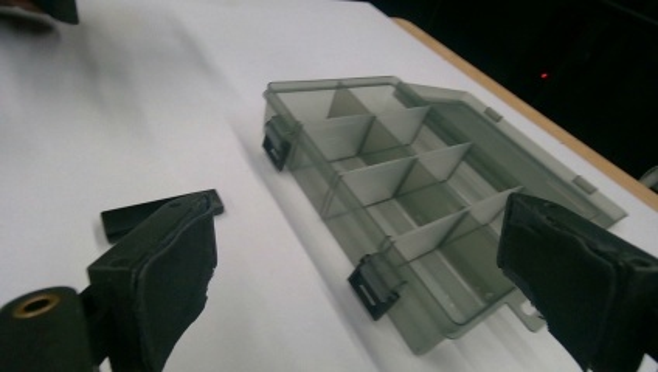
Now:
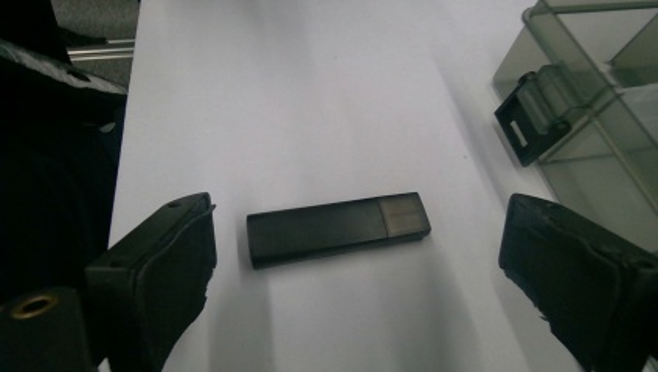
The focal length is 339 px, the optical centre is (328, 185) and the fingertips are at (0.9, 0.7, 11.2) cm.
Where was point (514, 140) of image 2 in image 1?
[273, 158]
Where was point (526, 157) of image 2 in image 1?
[278, 165]
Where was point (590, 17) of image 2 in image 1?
[297, 95]
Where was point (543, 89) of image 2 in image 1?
[274, 128]
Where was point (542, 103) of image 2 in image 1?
[275, 134]
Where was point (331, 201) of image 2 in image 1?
[161, 200]
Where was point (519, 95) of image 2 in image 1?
[268, 133]
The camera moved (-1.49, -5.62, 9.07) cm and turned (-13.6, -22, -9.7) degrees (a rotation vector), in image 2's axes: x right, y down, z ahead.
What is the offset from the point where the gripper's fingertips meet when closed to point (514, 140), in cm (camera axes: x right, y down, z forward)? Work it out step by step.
Match in image 1: (273, 158)
Lens distortion: small
Without the rotation = (273, 158) rotated by (13.6, 22, 9.7) degrees = (419, 74)
Shift in x = 419 - 514 = -95 px
Pixels from centre = 419 - 328 = 91 px
Depth = (focal length × move right - pixels from centre × move ahead) / shift = (339 × (-1.49) - 91 × 9.07) / (-95) = (-505.11 - 825.37) / (-95) = -1330.48 / (-95) = 14.0 cm
Right of the camera = (x - centre x) × depth / focal length = (514 - 328) × 14.0 / 339 = 7.7 cm
Down from the camera = (y - centre y) × depth / focal length = (140 - 185) × 14.0 / 339 = -1.9 cm
From the fingertips = (right, down, depth) - fingertips = (7.7, -1.9, 14.0) - (0.9, 0.7, 11.2) = (6.8, -2.6, 2.8) cm
Between the fingers? no
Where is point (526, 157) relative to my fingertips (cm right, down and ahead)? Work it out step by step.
Match in image 1: (278, 165)
Lens distortion: small
Without the rotation = (278, 165) rotated by (13.6, 22, 9.7) degrees = (423, 82)
Shift in x = 423 - 526 = -103 px
Pixels from centre = 423 - 328 = 95 px
Depth = (focal length × move right - pixels from centre × move ahead) / shift = (339 × (-1.49) - 95 × 9.07) / (-103) = (-505.11 - 861.65) / (-103) = -1366.76 / (-103) = 13.3 cm
Right of the camera = (x - centre x) × depth / focal length = (526 - 328) × 13.3 / 339 = 7.8 cm
Down from the camera = (y - centre y) × depth / focal length = (157 - 185) × 13.3 / 339 = -1.1 cm
From the fingertips = (right, down, depth) - fingertips = (7.8, -1.1, 13.3) - (0.9, 0.7, 11.2) = (6.9, -1.8, 2.1) cm
Between the fingers? no
